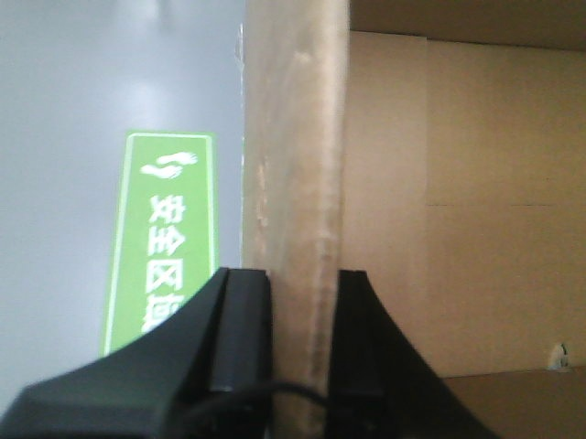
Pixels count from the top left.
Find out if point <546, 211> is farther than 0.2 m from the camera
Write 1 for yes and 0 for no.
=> 1
